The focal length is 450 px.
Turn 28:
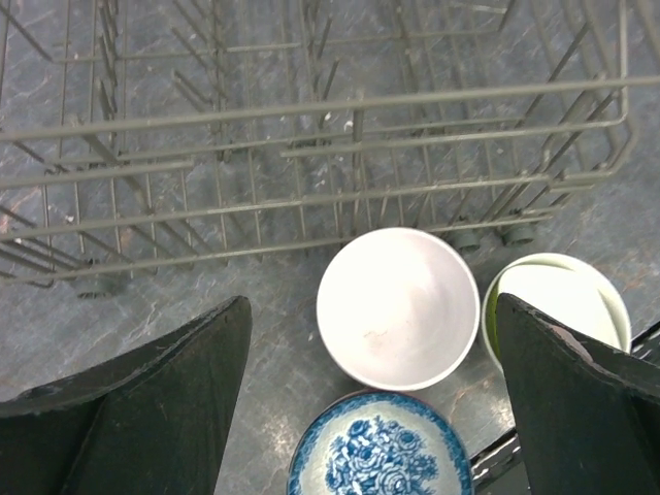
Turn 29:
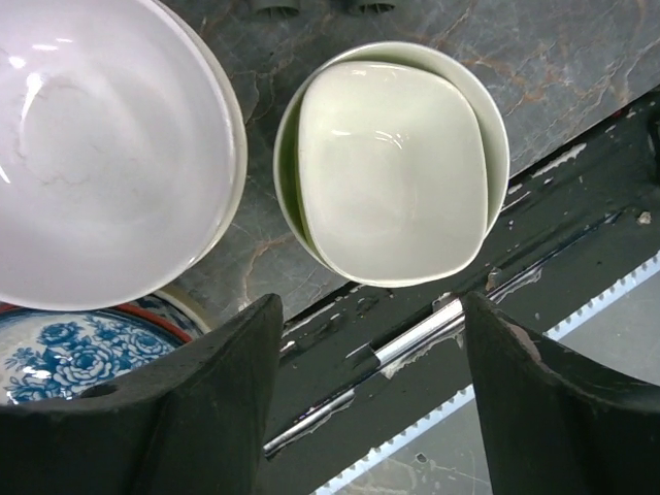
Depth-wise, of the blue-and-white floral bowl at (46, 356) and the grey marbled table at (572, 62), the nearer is the blue-and-white floral bowl.
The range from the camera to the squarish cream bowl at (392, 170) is 22.6 cm.
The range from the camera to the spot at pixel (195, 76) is 15.3 cm.
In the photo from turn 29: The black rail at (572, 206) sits 30.3 cm from the camera.
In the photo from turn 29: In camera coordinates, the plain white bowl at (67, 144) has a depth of 19.0 cm.
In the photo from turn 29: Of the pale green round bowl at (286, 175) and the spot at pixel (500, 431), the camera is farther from the pale green round bowl at (286, 175).
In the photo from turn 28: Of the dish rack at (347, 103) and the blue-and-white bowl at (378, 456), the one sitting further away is the blue-and-white bowl.
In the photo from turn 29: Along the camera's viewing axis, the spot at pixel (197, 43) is 15.0 cm out.
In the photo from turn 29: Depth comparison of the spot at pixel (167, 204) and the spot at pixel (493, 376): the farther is the spot at pixel (167, 204).
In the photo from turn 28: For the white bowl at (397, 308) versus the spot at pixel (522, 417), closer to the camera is the spot at pixel (522, 417).
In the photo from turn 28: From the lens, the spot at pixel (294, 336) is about 40.5 cm away.
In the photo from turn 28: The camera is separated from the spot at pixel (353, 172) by 44.6 cm.
